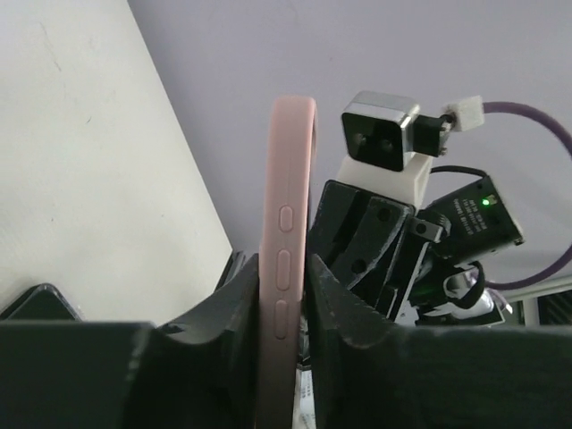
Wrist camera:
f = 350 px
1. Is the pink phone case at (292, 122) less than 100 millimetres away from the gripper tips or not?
Yes
